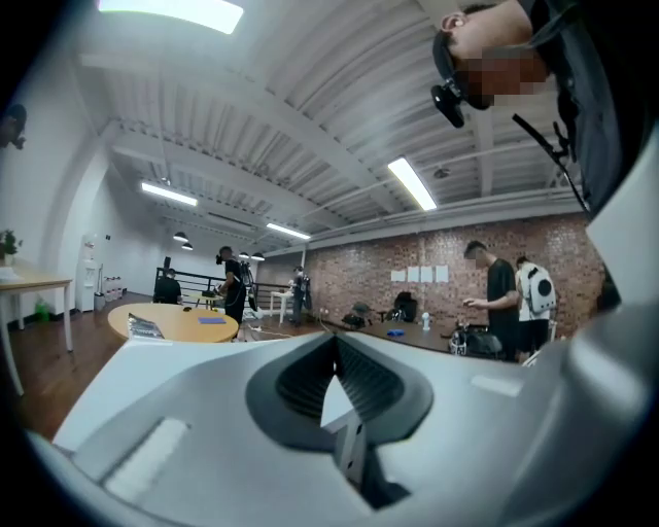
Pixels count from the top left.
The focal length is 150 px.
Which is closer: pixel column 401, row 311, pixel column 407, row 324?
Pixel column 407, row 324.
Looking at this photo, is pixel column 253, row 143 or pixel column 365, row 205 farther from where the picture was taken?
Pixel column 365, row 205.
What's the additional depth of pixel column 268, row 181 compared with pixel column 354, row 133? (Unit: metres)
0.99 m.
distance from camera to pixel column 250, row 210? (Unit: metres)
3.68 m.
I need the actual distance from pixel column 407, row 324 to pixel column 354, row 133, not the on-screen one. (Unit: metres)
2.23 m.
